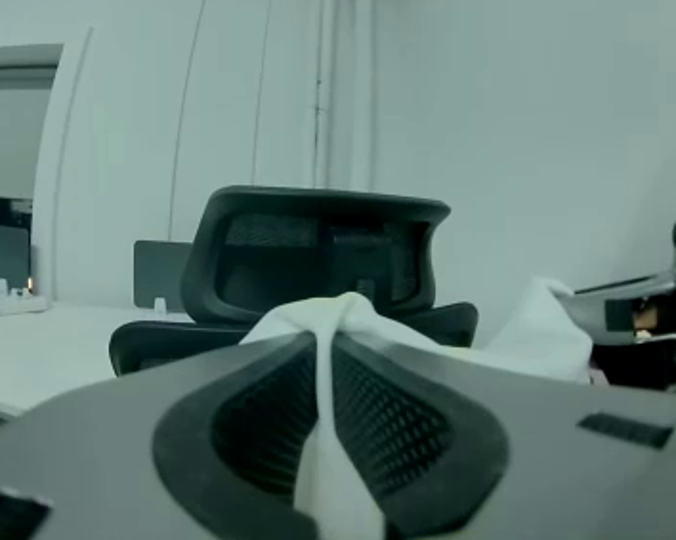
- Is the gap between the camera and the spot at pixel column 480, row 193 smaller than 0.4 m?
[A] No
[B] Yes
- A
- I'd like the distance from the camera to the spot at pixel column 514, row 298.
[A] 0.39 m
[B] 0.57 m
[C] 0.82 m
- C
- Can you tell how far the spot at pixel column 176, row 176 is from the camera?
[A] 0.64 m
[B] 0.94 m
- B
